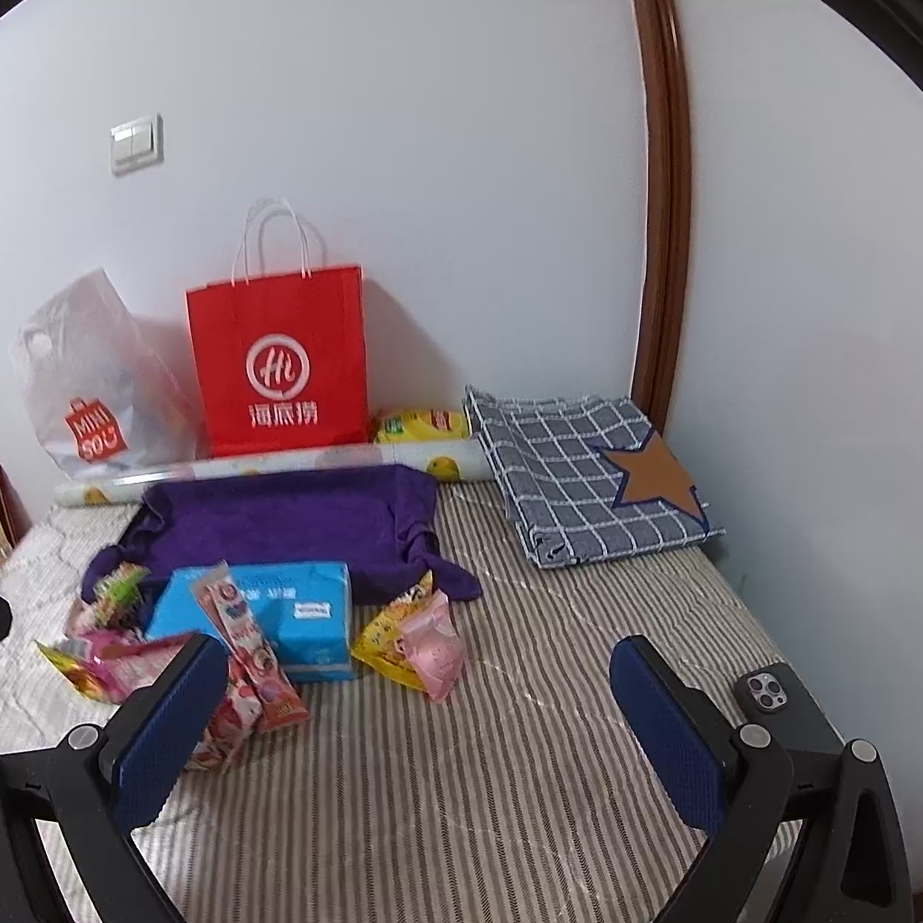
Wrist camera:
> To push the blue tissue pack off the farther of the photo's left and right edges, which side of it do I poke, right or left?
left
> Suppose a robot drags the blue tissue pack a little to the right. Relative to the image, is that toward the centre or away from the centre?
toward the centre
